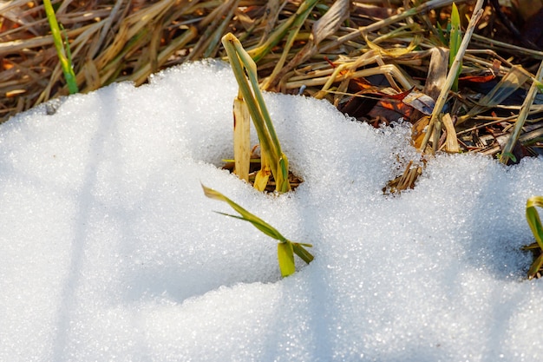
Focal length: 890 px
- How long does the young plant sprout at [258, 120] measure from end to end? Round it.
- Roughly 10 cm.
- Tell me the distance from the viewpoint to the young plant sprout at [258, 120]. Round it.
- The camera is 52 cm from the young plant sprout at [258, 120].
- Who's farther from the camera here, the hole in the snow at [257, 168] or the green shoot emerging from snow at [269, 231]?
- That's the hole in the snow.
